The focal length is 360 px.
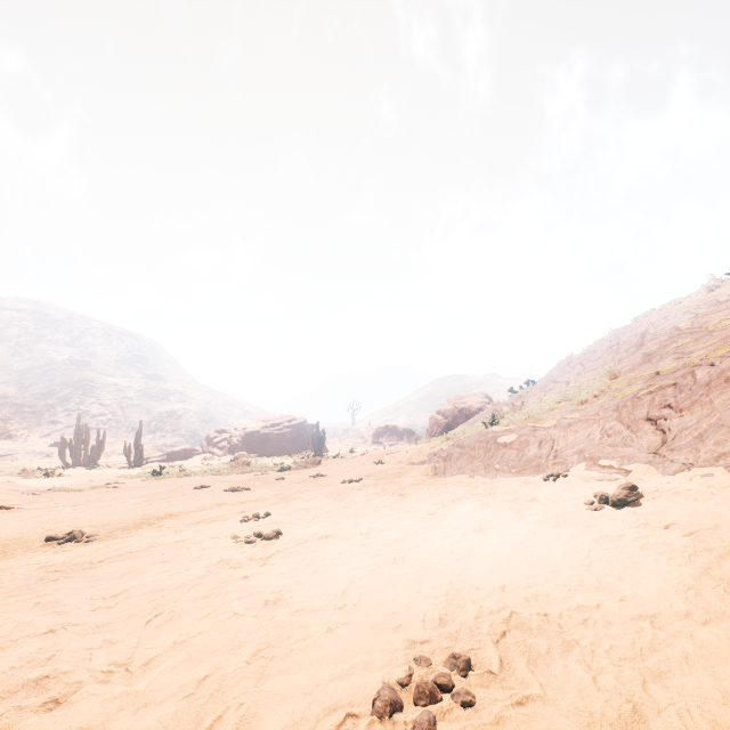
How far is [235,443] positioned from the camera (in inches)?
1578

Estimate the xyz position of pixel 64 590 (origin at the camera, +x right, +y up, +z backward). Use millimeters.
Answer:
(-2757, -2066, -3348)

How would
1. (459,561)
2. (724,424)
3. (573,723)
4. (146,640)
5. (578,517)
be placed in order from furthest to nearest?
(724,424) → (578,517) → (459,561) → (146,640) → (573,723)

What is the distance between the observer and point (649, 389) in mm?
6863

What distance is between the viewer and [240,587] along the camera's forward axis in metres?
3.17

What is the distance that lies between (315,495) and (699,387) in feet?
24.0

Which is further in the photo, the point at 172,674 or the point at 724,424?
the point at 724,424

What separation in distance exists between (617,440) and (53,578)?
8091mm

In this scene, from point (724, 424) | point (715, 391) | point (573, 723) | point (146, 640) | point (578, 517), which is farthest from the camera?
point (715, 391)

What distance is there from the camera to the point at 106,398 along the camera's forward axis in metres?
71.4

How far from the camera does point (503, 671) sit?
6.19ft

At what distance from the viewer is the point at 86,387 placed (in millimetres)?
72438

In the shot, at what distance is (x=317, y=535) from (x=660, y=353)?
952 centimetres

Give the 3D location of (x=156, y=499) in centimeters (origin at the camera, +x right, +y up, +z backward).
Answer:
(-541, -349, -949)

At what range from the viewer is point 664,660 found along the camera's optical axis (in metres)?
1.91

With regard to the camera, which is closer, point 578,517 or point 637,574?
point 637,574

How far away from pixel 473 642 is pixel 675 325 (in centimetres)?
1161

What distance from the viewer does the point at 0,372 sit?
2990 inches

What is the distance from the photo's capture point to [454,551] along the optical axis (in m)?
3.90

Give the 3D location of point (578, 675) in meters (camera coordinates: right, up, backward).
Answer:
(1.07, -1.55, -1.82)

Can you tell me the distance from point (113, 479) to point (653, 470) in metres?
20.6

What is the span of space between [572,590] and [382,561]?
1.71m

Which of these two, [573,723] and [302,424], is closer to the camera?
[573,723]
